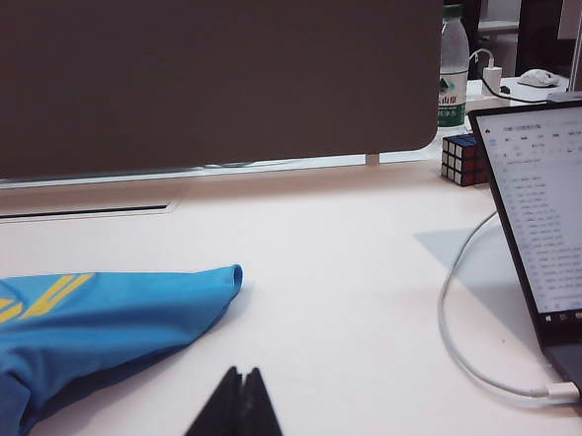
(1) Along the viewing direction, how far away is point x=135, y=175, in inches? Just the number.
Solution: 31.9
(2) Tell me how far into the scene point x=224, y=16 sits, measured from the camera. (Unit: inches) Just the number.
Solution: 25.0
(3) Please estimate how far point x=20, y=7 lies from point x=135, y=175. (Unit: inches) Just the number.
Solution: 11.9
